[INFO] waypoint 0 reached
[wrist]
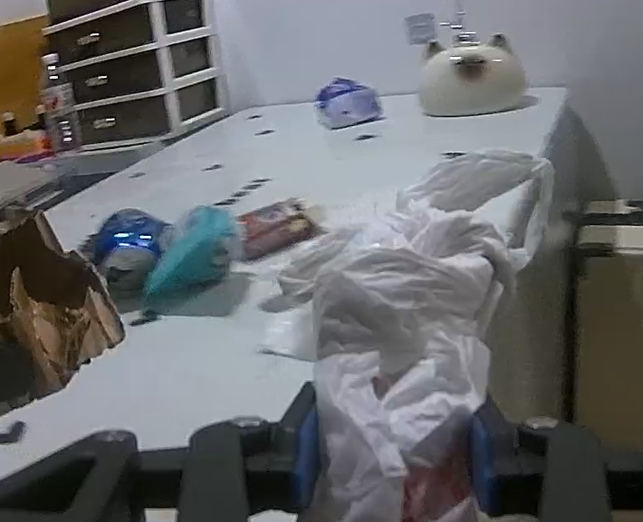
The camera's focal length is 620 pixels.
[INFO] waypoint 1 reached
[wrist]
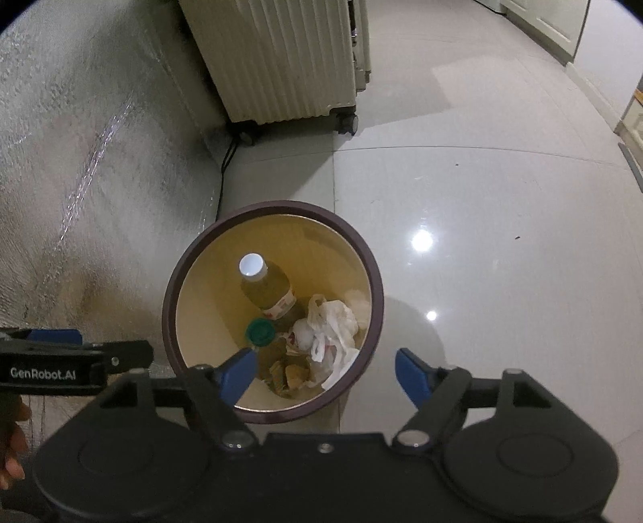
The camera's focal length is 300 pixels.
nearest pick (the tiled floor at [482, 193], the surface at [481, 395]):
the surface at [481, 395]
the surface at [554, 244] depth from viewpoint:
55 cm
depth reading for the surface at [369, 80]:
85 cm
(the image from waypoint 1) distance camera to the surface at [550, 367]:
45 cm
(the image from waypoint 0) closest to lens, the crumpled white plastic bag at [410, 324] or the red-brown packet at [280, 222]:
the crumpled white plastic bag
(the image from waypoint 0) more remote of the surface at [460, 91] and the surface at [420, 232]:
the surface at [460, 91]
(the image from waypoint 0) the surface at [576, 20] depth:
98 cm
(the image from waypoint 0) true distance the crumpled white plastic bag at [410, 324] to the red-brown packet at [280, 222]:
46 cm
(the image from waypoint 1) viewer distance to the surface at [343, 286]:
45 cm
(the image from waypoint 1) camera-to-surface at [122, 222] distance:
35 cm
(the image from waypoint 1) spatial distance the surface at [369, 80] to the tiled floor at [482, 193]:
58 cm
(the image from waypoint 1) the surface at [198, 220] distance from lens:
57 cm
